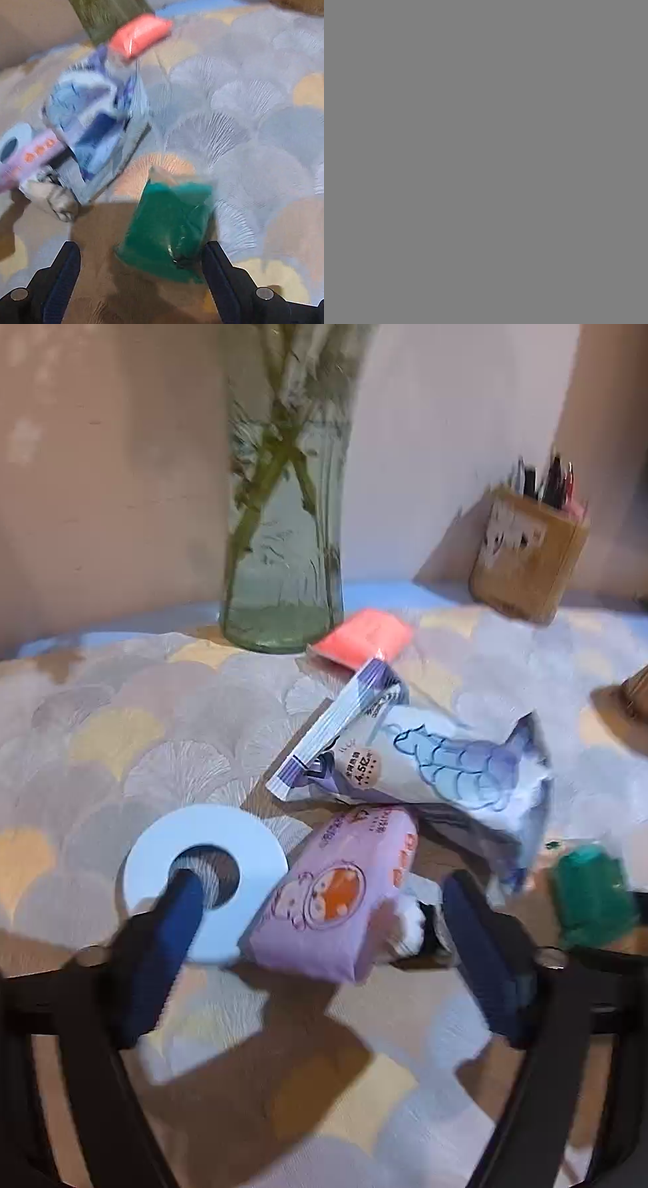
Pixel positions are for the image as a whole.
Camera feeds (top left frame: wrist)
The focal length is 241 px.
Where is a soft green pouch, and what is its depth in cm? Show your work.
Pixel: (167, 228)
Edge pixels: (132, 219), (208, 233)
Apparent size = √((208 − 132)² + (233 − 219)²) = 77 px
Actual size ≈ 3.8 cm
Distance from the camera = focal length × actual size ÷ apparent size = 241 × 3.8 ÷ 77 = 11.9 cm
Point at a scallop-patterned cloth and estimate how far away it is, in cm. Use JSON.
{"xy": [292, 142], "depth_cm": 12.6}
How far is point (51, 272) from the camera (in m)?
0.087
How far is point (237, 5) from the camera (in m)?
0.210
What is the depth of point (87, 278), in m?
0.143
